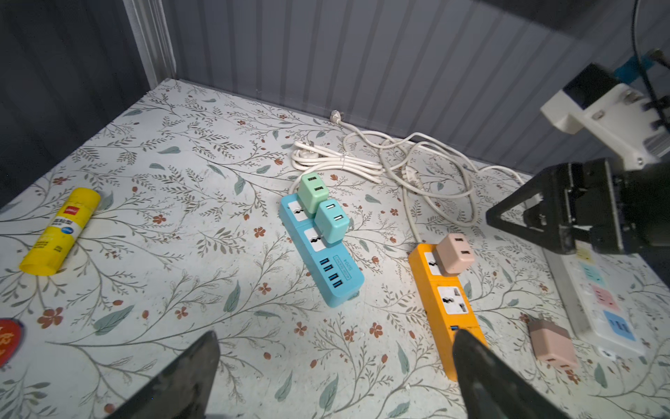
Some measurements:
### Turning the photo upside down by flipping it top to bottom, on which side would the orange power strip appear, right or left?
right

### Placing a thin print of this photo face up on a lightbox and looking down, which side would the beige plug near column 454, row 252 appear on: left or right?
right

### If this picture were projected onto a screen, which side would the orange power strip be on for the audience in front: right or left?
right

